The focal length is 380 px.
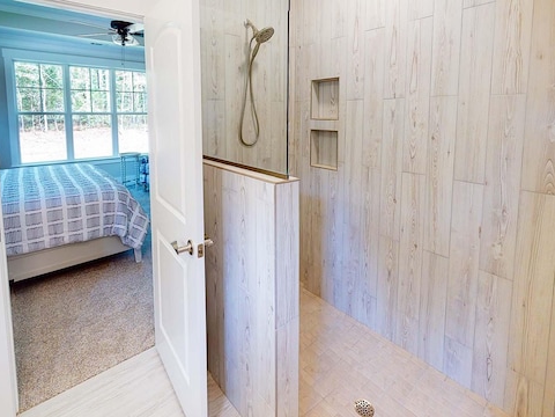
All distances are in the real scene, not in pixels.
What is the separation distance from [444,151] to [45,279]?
11.0ft

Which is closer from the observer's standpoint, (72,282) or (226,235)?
(226,235)

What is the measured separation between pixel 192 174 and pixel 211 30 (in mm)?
1164

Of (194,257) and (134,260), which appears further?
(134,260)

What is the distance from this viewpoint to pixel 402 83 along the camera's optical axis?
218cm

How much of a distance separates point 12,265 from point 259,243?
254 centimetres

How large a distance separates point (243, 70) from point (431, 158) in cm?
123

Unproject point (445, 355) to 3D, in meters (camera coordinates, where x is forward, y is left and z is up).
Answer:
(2.15, -0.95, -0.83)

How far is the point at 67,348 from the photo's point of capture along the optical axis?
234cm

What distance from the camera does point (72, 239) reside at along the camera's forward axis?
3244 mm

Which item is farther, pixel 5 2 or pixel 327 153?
pixel 5 2

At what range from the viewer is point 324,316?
9.07 feet

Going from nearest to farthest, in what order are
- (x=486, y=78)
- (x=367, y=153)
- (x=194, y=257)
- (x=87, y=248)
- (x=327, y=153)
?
(x=194, y=257)
(x=486, y=78)
(x=367, y=153)
(x=327, y=153)
(x=87, y=248)

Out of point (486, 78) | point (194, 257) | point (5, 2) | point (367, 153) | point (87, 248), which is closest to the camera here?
point (194, 257)

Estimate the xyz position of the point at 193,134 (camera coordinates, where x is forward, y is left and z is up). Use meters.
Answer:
(1.43, 0.32, 0.28)

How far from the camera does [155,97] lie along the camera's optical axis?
1896 millimetres

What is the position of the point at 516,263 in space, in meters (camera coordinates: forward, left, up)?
(1.80, -1.12, -0.26)

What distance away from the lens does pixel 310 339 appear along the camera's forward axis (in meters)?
2.48

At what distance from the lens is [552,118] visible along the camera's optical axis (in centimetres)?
161

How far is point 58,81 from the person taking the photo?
6218mm

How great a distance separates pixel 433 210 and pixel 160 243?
1528 millimetres

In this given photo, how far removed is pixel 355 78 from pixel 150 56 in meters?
1.28

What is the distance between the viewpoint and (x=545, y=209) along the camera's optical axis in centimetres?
167
